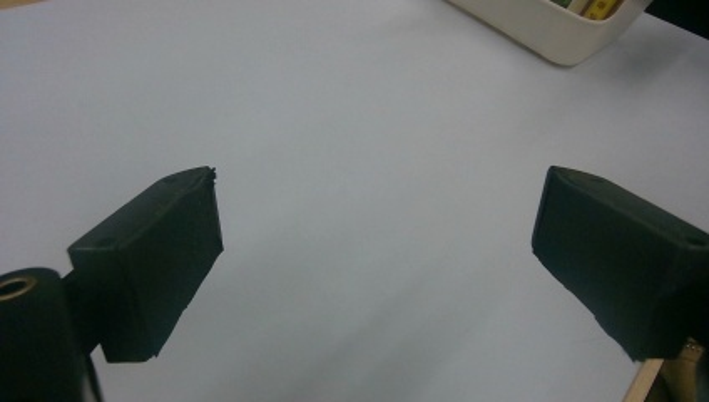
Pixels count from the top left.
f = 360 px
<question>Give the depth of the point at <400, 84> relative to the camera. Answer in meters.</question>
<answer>0.311</answer>
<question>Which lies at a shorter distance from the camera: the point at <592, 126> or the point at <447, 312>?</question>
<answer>point at <447, 312></answer>
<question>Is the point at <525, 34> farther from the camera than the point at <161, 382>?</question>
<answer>Yes</answer>
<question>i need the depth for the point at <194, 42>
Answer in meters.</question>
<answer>0.313</answer>
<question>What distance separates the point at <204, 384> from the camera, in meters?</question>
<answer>0.160</answer>
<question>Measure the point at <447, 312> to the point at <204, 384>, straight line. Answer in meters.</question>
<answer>0.123</answer>
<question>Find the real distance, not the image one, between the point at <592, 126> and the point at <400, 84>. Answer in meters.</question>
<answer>0.168</answer>
